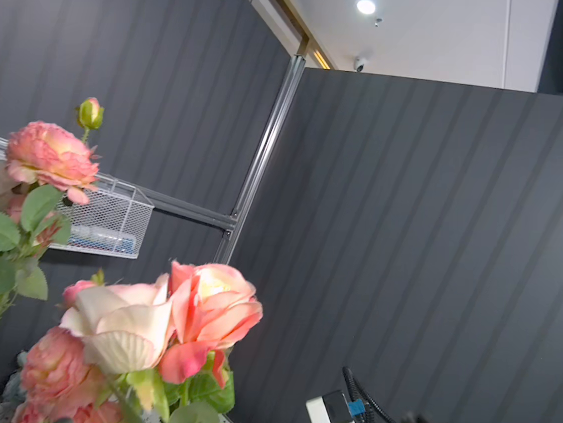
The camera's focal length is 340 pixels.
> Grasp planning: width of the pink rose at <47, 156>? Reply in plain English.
Close to 5.2 centimeters.
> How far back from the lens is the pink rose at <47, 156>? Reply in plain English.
Roughly 28.6 centimeters.
